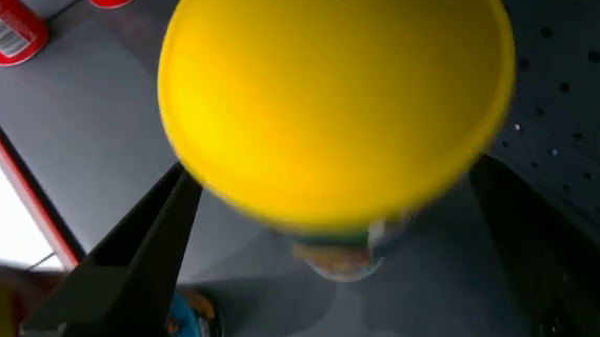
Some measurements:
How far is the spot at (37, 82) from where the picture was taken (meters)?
Around 0.358 meters.
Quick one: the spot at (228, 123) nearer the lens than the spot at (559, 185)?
Yes.
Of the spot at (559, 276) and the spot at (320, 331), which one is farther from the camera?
The spot at (320, 331).
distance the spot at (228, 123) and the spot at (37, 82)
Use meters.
Around 0.395 meters.
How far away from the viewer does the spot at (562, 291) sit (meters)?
Around 0.075 meters.
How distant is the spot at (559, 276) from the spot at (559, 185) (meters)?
Around 0.221 meters.
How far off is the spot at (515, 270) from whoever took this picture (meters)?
Around 0.093 meters.
